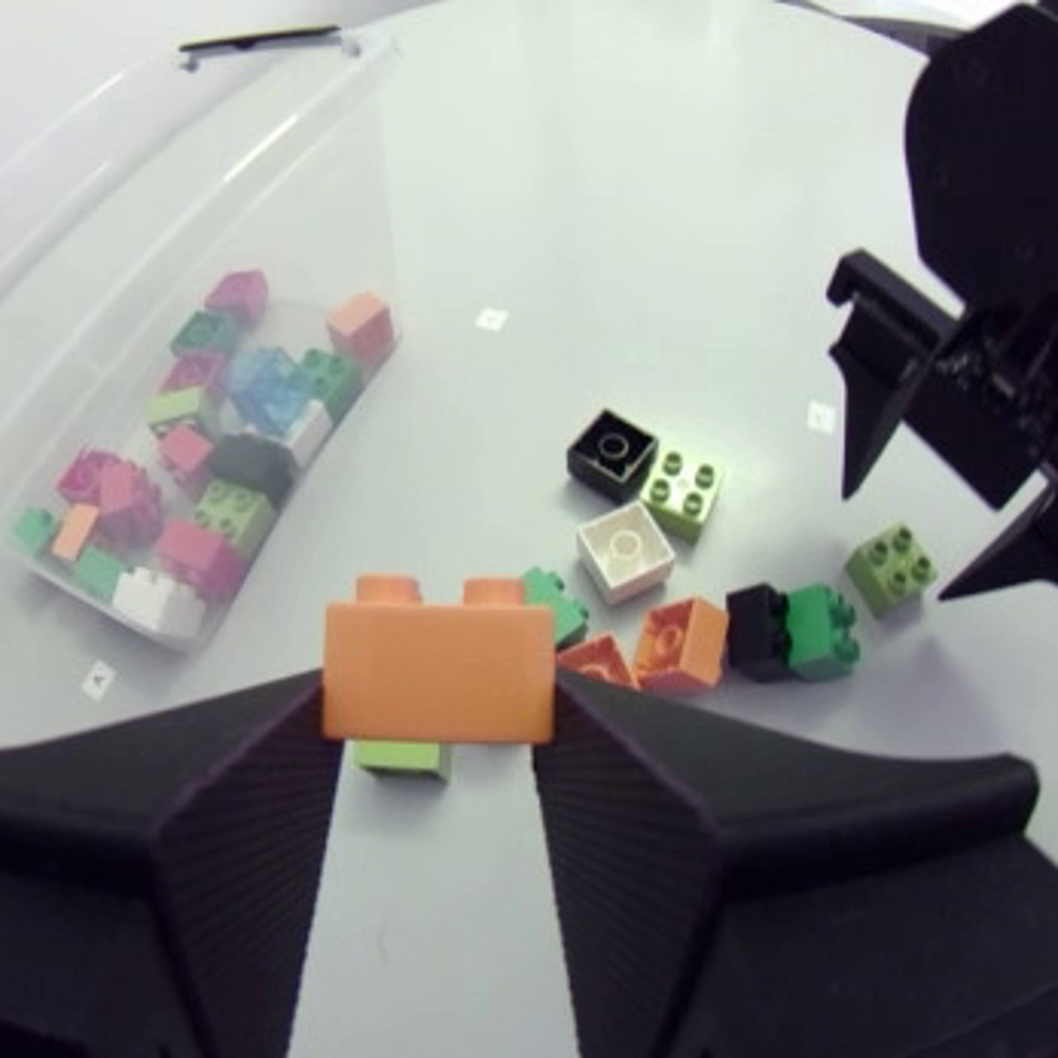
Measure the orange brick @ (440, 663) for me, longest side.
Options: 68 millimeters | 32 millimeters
32 millimeters
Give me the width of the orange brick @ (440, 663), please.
20 millimeters
